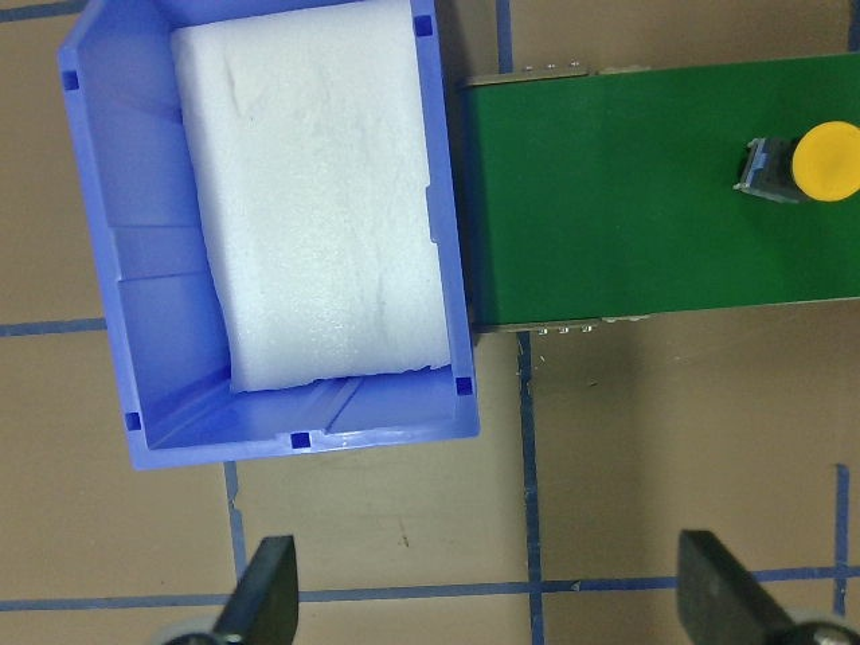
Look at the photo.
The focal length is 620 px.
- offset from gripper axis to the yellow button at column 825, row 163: right: 193 millimetres, up: 124 millimetres
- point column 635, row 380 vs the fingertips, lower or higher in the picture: higher
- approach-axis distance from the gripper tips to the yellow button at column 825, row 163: 177 millimetres
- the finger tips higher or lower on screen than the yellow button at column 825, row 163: lower
